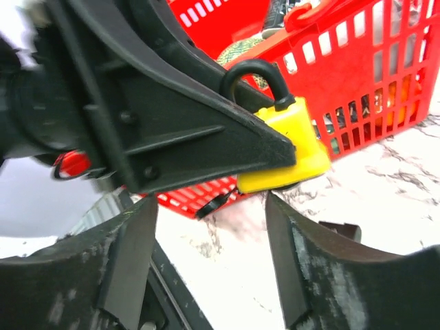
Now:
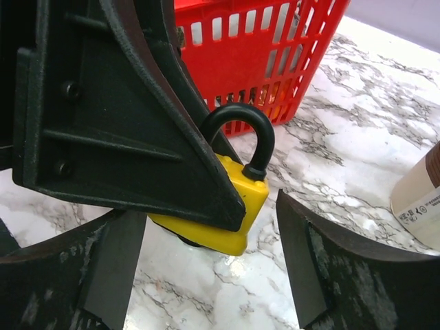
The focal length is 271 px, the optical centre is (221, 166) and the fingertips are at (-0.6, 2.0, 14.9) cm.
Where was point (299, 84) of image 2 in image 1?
[423, 76]
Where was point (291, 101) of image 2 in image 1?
[418, 98]
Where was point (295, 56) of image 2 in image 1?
[408, 48]
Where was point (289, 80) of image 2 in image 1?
[408, 76]
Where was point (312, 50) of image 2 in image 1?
[430, 36]
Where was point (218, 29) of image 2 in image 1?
[311, 52]
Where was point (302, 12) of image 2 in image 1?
[403, 0]
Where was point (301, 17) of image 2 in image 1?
[403, 7]
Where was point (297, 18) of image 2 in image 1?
[401, 10]
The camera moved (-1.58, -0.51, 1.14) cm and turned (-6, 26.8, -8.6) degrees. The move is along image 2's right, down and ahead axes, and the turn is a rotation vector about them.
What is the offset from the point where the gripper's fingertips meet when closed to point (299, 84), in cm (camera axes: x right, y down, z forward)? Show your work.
In image 1: (423, 76)
Lens distortion: small, but the parallax is too slight for a reliable depth
Estimated depth ≈ 34.3 cm
Right of the camera = (x - centre x) × depth / focal length = (299 - 221) × 34.3 / 271 = 9.9 cm
Down from the camera = (y - centre y) × depth / focal length = (84 - 166) × 34.3 / 271 = -10.4 cm
From the fingertips = (right, down, depth) - fingertips = (9.9, -10.4, 34.3) - (-0.6, 2.0, 14.9) = (10.5, -12.4, 19.4) cm
Between the fingers? no
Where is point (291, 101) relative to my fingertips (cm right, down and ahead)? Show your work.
In image 1: (418, 98)
Lens distortion: small, but the parallax is too slight for a reliable depth
Estimated depth ≈ 37.1 cm
Right of the camera = (x - centre x) × depth / focal length = (291 - 221) × 37.1 / 271 = 9.6 cm
Down from the camera = (y - centre y) × depth / focal length = (101 - 166) × 37.1 / 271 = -8.9 cm
From the fingertips = (right, down, depth) - fingertips = (9.6, -8.9, 37.1) - (-0.6, 2.0, 14.9) = (10.2, -10.9, 22.2) cm
Between the fingers? no
